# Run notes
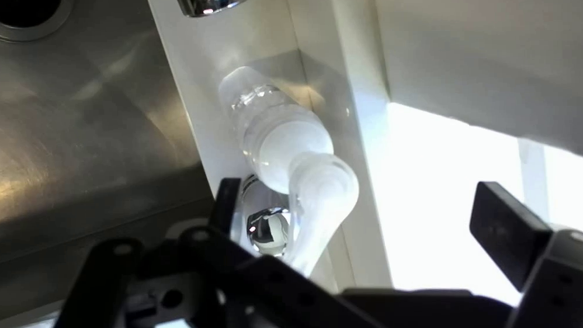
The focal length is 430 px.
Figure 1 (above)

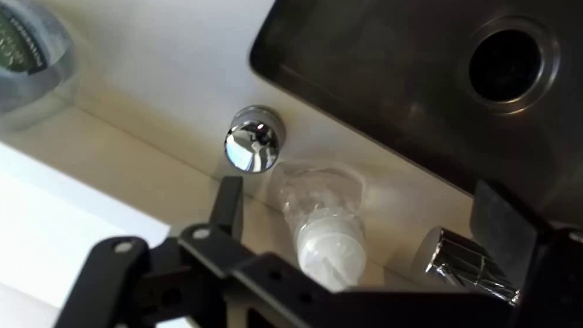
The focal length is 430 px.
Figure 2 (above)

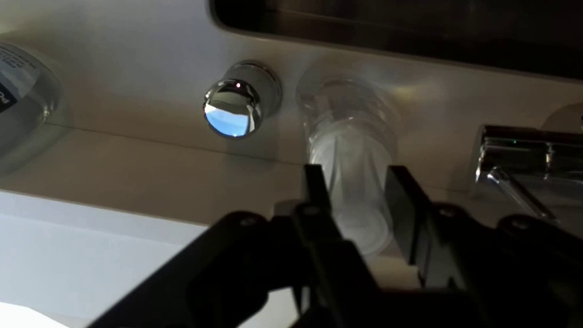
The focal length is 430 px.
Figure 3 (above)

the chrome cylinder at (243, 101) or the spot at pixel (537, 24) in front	The chrome cylinder at (243, 101)
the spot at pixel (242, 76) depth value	28 centimeters
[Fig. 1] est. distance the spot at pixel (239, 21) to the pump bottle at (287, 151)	15 centimeters
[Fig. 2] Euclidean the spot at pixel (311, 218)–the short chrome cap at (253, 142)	7 centimeters
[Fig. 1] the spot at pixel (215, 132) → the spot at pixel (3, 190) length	30 centimeters
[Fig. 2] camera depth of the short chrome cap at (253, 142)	31 centimeters
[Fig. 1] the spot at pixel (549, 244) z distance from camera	12 centimeters
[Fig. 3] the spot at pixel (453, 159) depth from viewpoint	34 centimeters
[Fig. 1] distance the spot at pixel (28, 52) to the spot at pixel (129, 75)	10 centimeters
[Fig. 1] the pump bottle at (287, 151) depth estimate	21 centimeters
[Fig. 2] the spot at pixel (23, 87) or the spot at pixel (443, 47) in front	The spot at pixel (23, 87)
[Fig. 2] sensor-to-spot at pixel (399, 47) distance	51 centimeters
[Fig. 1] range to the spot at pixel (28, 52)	44 centimeters
